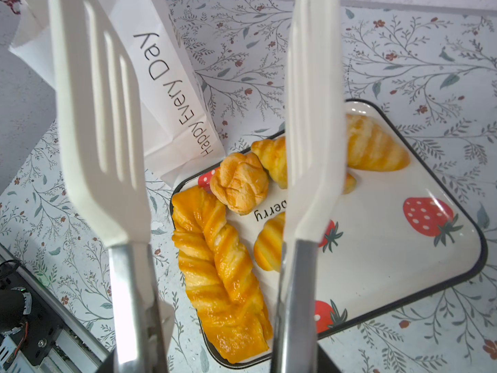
The approach depth from the fingertips to the tray located at [390, 254] is about 16.6cm.
Lining my fingers up with the tray located at [390, 254] takes a sideways move of 22.2cm to the right.
